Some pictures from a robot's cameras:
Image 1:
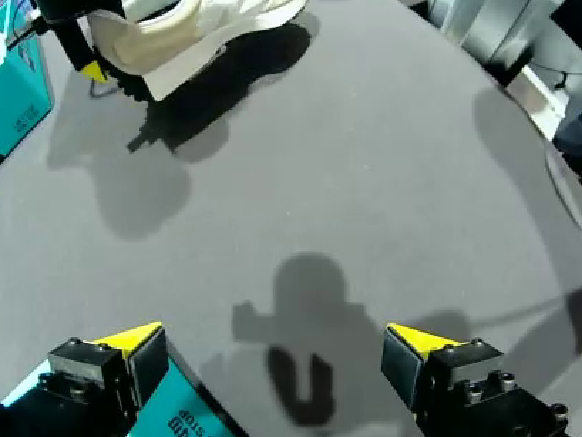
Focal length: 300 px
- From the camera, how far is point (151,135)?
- about 34.1 centimeters
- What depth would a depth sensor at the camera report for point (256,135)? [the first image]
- about 34.0 centimeters
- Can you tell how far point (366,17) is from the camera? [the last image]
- about 40.9 centimeters
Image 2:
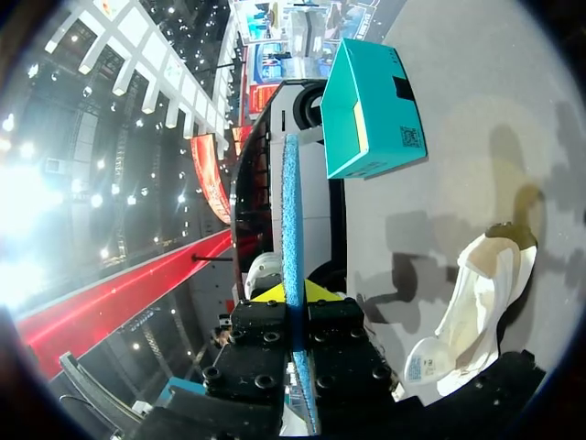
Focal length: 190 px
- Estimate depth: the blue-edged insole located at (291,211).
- about 8.8 centimeters
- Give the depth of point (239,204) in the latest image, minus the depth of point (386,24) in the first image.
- 227.4 centimeters
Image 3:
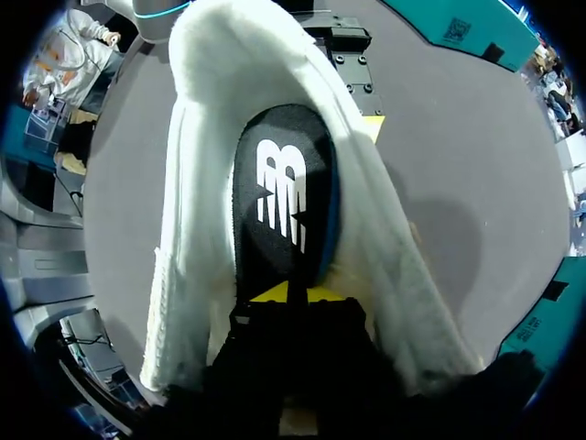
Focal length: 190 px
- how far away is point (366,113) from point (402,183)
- about 6.9 centimeters
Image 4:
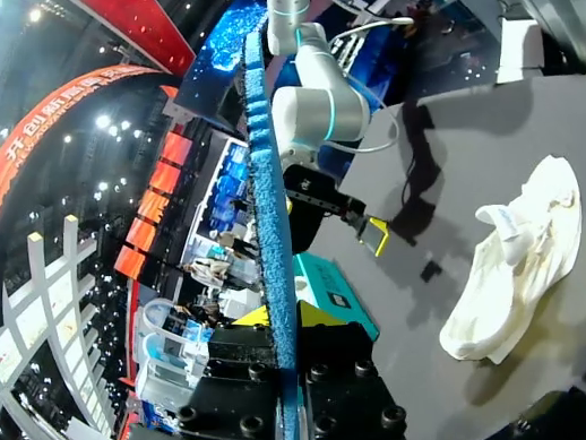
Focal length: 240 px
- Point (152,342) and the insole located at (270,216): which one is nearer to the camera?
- the insole located at (270,216)
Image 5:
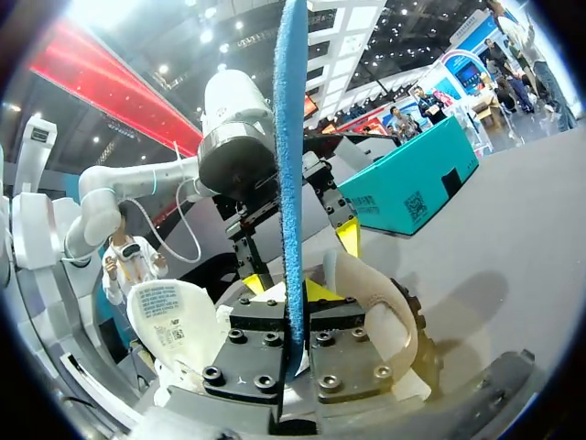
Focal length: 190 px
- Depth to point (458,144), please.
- about 30.8 centimeters
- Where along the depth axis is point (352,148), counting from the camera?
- about 75.8 centimeters
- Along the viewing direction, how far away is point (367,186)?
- about 37.8 centimeters
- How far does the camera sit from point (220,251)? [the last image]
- about 254.1 centimeters
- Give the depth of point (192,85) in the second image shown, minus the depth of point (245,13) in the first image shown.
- 478.9 centimeters
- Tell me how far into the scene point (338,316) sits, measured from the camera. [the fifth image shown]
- about 7.1 centimeters
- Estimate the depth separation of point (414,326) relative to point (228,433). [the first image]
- about 4.6 centimeters
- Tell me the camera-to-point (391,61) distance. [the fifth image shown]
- about 526.2 centimeters
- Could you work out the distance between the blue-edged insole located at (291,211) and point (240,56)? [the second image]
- about 861.1 centimeters
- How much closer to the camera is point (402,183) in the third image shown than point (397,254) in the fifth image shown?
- 15.4 centimeters
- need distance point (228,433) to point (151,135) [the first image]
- about 35.0 centimeters
